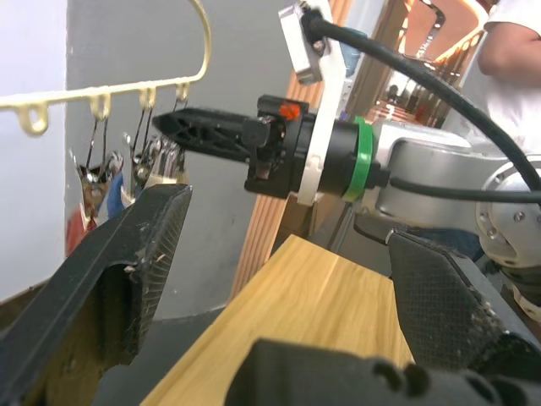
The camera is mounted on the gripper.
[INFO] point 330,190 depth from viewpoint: 19.9 centimeters
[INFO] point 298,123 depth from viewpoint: 18.5 centimeters
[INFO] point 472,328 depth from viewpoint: 6.5 centimeters
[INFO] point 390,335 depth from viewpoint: 39.9 centimeters
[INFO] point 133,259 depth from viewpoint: 6.0 centimeters
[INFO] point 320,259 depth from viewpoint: 51.6 centimeters
